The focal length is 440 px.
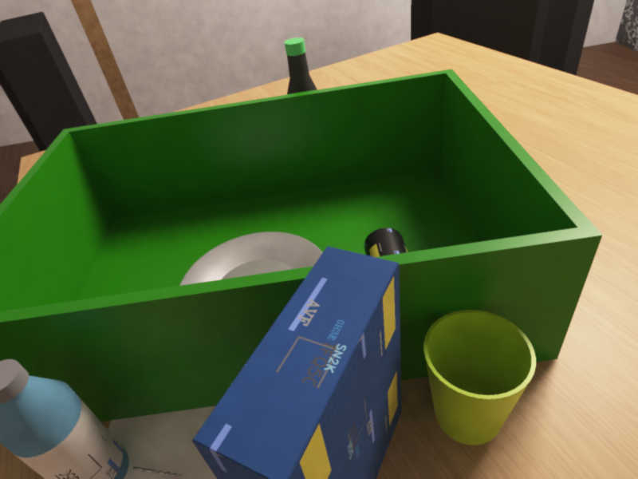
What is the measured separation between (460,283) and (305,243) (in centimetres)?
28.8

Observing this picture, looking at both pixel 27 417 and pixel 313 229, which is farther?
pixel 313 229

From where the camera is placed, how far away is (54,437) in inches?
13.72

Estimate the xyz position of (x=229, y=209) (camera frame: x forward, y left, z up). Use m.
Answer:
(0.753, 0.153, 0.051)

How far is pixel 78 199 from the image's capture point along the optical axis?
2.198 feet

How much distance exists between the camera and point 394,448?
417mm

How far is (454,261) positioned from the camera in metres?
0.364

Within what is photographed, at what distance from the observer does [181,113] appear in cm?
66.8

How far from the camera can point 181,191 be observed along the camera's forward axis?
75.2 cm

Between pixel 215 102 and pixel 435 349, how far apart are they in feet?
3.095

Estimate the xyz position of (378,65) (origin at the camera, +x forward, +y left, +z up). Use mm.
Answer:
(1198, -161, 472)

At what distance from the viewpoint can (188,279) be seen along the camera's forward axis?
1.983ft

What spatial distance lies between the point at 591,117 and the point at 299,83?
1.855 feet

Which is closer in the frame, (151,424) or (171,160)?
(151,424)

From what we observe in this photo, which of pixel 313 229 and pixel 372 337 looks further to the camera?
pixel 313 229

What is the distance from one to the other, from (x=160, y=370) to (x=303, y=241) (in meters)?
0.273

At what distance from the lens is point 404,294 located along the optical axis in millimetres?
385
